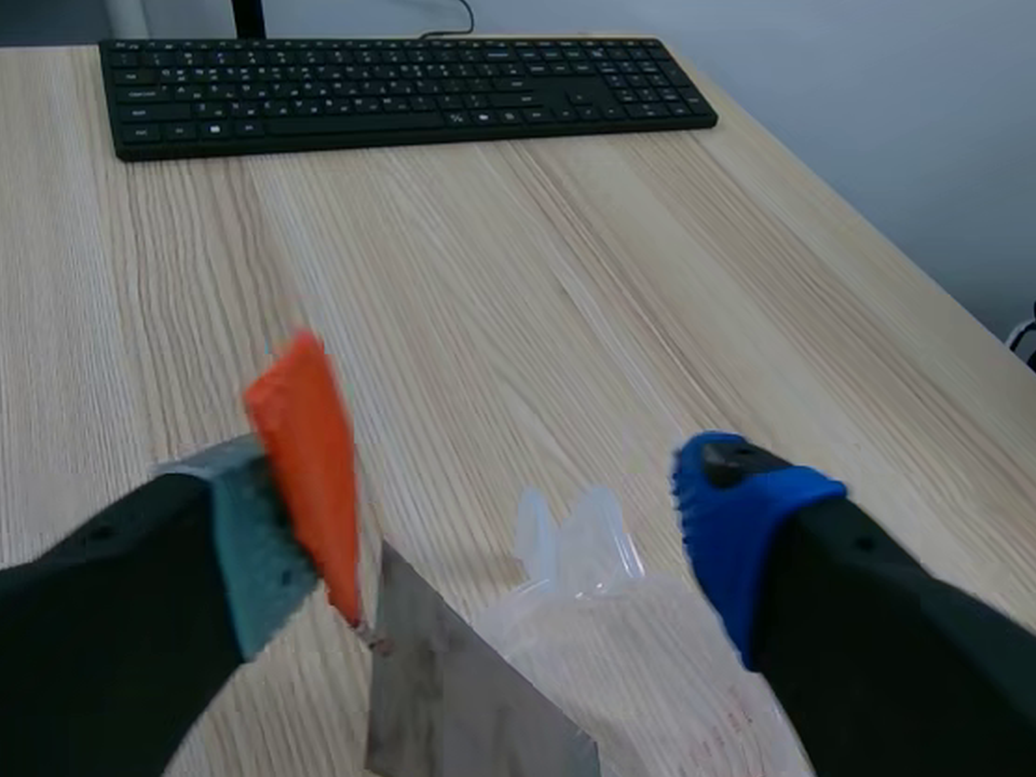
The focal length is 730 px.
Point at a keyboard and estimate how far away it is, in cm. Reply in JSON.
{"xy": [183, 97], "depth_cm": 44.7}
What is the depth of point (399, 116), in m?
0.482
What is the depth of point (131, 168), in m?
0.418
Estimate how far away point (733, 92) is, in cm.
68.3
